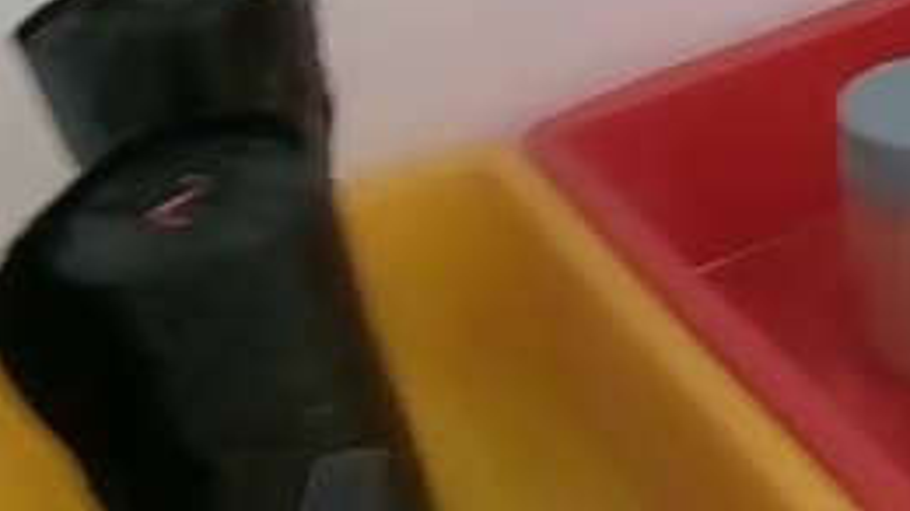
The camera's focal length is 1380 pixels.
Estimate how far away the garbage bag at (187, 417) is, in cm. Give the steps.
Real size ~ 5.1 cm
Endpoints: (67, 449), (381, 366)
Size in the image = sqrt((381 - 67)**2 + (449 - 366)**2) = 325 px
Depth = focal length * real size / size in the image = 1380 * 5.1 / 325 = 21.7 cm
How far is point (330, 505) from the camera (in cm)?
16.5
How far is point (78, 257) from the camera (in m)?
0.205
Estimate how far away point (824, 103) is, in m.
0.473
